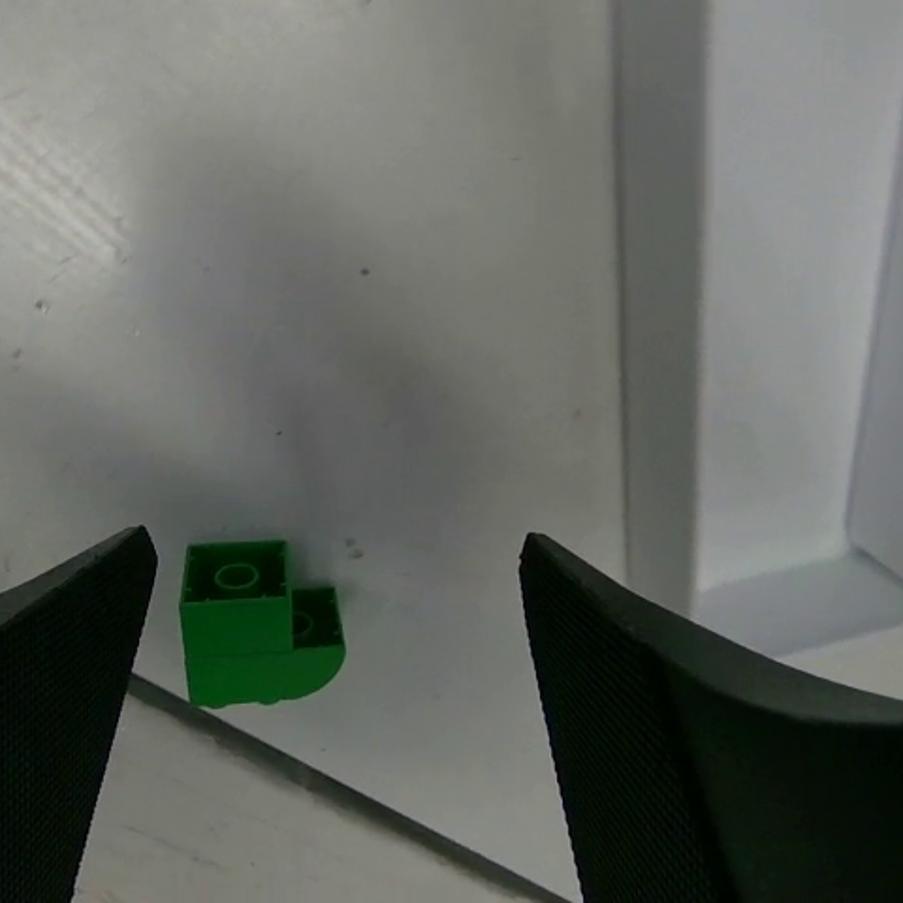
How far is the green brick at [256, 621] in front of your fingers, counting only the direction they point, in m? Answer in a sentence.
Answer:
The approach-axis offset between the TCP and the green brick at [256, 621] is 0.016 metres.
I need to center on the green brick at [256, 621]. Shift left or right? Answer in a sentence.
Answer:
In the photo, the green brick at [256, 621] is found to the left of the gripper.
